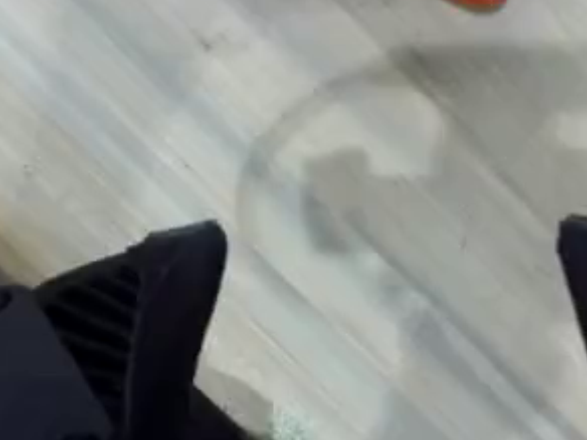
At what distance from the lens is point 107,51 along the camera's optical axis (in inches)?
18.16

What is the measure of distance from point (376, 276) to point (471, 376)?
95mm

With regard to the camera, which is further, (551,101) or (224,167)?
(224,167)

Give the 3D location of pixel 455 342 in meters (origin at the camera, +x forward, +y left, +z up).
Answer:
(0.482, -0.108, -0.081)

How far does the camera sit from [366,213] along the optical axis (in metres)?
0.47

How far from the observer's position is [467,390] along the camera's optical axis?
1.606 ft

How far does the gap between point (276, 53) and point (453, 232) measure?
0.16 meters

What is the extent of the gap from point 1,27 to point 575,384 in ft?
1.41

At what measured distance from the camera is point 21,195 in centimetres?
49.3

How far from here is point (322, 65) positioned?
0.45 m

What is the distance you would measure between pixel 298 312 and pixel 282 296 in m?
0.01

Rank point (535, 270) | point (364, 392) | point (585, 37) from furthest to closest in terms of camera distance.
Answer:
1. point (364, 392)
2. point (535, 270)
3. point (585, 37)

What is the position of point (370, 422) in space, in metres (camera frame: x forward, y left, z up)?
(0.504, -0.054, -0.138)

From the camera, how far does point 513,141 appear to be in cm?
44.3

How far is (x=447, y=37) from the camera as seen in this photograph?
43.2 cm

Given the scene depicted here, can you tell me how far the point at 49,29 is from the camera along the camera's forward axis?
46.3cm

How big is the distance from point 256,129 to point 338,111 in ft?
0.17

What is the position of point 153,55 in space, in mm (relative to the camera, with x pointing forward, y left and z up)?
(458, 84, 101)

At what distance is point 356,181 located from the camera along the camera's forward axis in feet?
1.52

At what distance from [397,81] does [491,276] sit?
14.0 centimetres

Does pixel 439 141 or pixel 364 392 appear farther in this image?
pixel 364 392

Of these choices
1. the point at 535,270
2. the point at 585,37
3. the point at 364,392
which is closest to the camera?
the point at 585,37
